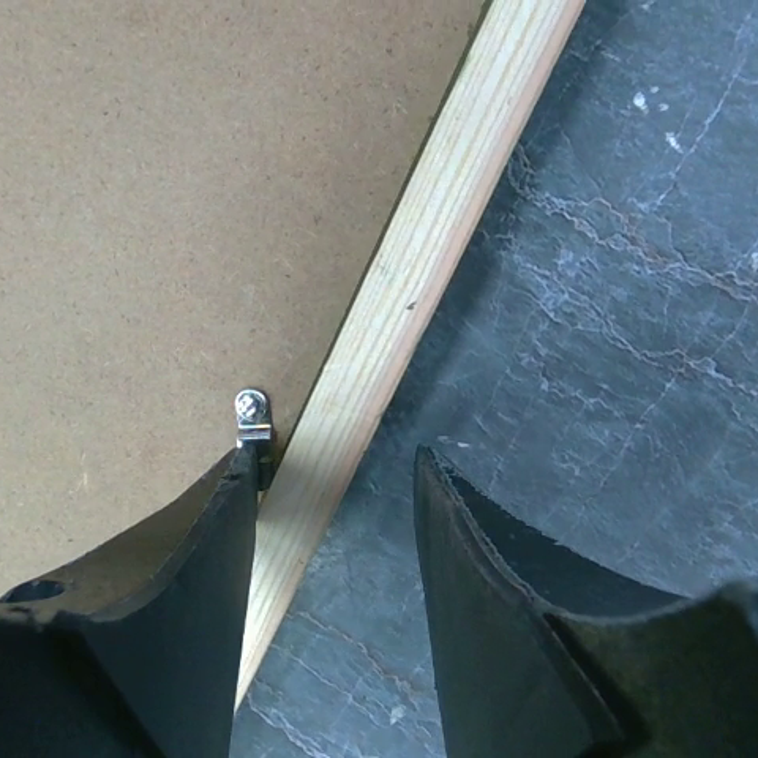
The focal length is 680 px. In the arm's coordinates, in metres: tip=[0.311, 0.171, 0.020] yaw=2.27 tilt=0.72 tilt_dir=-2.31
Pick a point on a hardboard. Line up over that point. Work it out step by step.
Hardboard: at (35, 206)
Going straight down, the gripper lands at: (335, 460)
Offset right in the image ≈ -0.067 m
Offset up in the image ≈ 0.055 m
Image right, in the arm's axes = (cos(yaw), sin(yaw)) = (cos(2.27), sin(2.27)) = (-0.644, 0.765)
Image up, in the arm's axes = (-sin(yaw), cos(yaw)) = (-0.765, -0.644)
Move = offset right × image right + offset up × image up = -0.067 × (-0.644, 0.765) + 0.055 × (-0.765, -0.644) = (0.001, -0.087) m
Target = tip + move = (0.311, 0.171) + (0.001, -0.087) = (0.312, 0.084) m
Distance to move = √(0.001² + (-0.087)²) = 0.087 m
Already lined up (within 0.02 m)? 0.087 ≥ 0.02, so no
